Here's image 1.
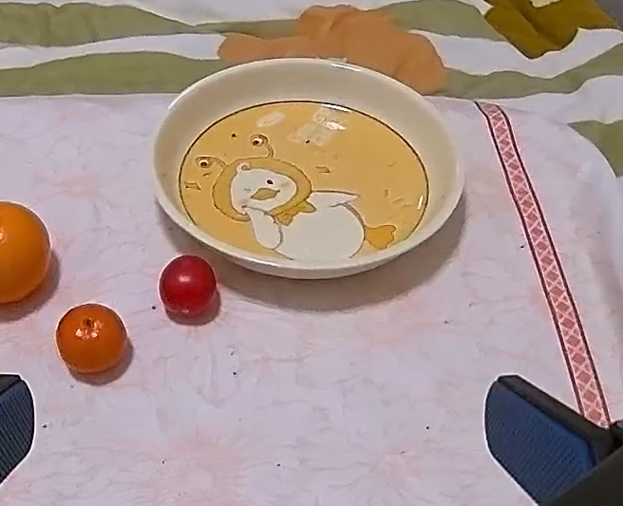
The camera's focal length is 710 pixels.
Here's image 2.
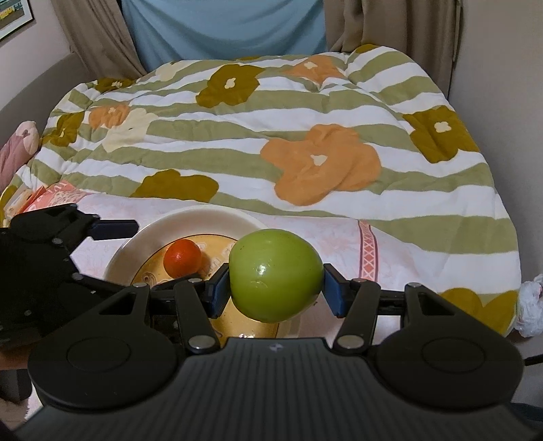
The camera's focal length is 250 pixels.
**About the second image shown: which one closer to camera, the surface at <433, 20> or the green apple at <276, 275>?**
The green apple at <276, 275>

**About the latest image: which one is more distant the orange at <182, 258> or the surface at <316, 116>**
The surface at <316, 116>

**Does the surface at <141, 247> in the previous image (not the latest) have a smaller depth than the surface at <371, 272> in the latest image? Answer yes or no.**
No

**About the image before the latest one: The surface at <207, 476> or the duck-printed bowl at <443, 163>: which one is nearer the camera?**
The surface at <207, 476>

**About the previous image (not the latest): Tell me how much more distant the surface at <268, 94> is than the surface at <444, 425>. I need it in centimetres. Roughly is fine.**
15 centimeters

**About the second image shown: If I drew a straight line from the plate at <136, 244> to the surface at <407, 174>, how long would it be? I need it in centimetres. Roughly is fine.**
52 centimeters

